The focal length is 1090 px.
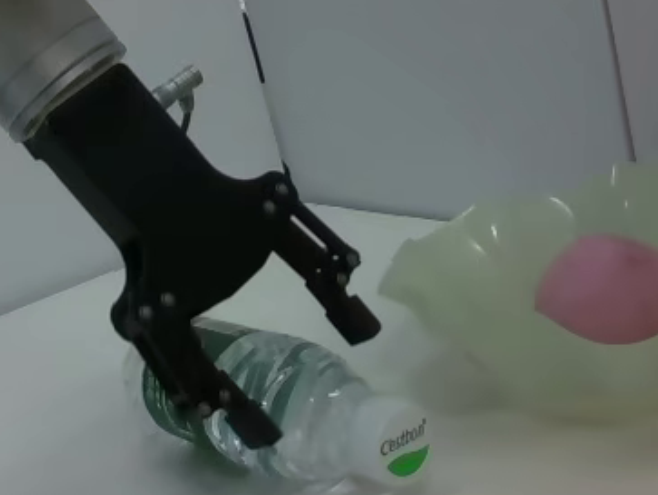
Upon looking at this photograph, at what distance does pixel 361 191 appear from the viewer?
87.4cm

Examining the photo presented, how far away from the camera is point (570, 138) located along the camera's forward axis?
0.66 metres

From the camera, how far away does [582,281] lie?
500 millimetres

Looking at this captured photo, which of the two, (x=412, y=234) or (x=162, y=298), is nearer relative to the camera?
(x=162, y=298)

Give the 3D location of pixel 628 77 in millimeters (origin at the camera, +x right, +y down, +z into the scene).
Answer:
(159, -91, 604)

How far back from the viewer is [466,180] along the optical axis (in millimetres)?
754

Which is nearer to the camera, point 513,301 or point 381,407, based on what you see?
point 381,407

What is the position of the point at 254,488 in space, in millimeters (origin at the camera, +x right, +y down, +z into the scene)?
(-32, 105, 476)

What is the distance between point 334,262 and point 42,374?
32.6 centimetres

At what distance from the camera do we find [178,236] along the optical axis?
1.260 feet

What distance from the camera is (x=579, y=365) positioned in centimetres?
44.4

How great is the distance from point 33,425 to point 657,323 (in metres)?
0.33

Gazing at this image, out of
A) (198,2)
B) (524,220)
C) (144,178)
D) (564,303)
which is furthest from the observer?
(198,2)

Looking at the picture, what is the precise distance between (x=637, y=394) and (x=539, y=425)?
1.75 inches

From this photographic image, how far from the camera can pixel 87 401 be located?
0.62 meters

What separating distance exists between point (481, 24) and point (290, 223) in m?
0.31

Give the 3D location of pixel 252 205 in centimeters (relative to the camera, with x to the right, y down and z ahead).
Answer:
(-2.8, -1.5, 39.8)

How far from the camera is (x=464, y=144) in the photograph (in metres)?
0.74

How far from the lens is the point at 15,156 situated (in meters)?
0.84

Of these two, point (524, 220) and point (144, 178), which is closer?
point (144, 178)

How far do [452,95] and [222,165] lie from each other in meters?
0.27

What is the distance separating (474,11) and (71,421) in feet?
1.14

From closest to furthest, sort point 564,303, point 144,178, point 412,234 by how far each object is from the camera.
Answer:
point 144,178
point 564,303
point 412,234
